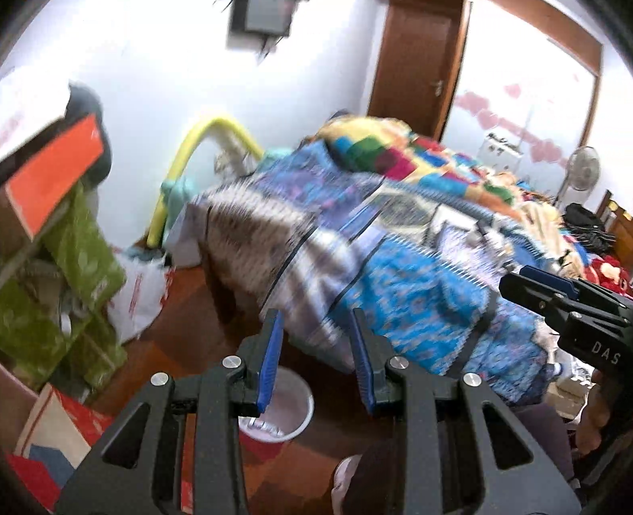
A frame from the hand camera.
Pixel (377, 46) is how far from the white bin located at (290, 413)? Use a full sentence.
The real-world distance between the white bin located at (290, 413) and pixel (377, 46) is approximately 3312 millimetres.
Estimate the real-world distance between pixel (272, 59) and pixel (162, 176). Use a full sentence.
The distance separating pixel (272, 59) and pixel (162, 176) is roughly 908 millimetres.
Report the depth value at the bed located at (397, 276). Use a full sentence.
From the lens, the bed located at (397, 276) is about 411 millimetres away.
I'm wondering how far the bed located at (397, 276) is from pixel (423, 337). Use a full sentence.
The distance of pixel (423, 337) from the bed located at (397, 276) is about 119 millimetres.
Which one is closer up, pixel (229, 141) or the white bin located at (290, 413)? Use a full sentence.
Between pixel (229, 141) and the white bin located at (290, 413), the one closer to the camera is the white bin located at (290, 413).
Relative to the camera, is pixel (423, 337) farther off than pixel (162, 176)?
No.
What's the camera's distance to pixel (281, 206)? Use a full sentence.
In this image, the depth of pixel (281, 206) is roughly 445 millimetres.
